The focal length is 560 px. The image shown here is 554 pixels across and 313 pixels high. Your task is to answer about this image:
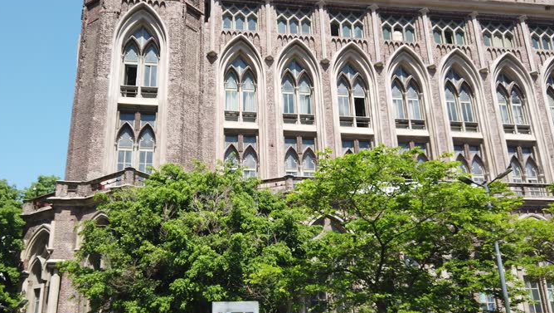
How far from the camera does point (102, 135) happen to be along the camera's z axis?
25.4m

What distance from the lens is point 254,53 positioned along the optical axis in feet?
98.5

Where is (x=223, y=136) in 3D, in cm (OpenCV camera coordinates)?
(-270, -100, 2830)

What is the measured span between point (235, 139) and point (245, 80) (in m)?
3.43

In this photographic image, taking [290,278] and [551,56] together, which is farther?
[551,56]

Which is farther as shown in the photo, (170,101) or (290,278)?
(170,101)

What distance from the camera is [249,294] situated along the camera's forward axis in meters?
19.6

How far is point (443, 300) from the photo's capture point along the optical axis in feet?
55.5

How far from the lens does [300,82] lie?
100 feet

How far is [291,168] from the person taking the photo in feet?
93.7

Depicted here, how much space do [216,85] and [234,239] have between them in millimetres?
12499

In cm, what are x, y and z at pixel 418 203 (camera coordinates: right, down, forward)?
(433, 145, 1739)

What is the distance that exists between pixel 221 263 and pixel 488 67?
21459 millimetres

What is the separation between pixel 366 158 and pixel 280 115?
1114 cm

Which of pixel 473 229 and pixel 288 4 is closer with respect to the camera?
pixel 473 229

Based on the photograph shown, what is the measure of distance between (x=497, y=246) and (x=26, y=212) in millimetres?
20222

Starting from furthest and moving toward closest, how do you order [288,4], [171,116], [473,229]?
[288,4], [171,116], [473,229]

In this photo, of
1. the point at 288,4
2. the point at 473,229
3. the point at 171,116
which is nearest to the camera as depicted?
the point at 473,229

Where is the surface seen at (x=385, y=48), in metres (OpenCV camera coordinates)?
(6.04, -6.03, 31.61)

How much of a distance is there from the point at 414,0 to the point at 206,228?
20.3 meters

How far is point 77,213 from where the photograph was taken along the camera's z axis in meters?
23.3

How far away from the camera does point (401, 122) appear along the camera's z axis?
30549 mm

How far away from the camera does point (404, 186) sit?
17751 mm
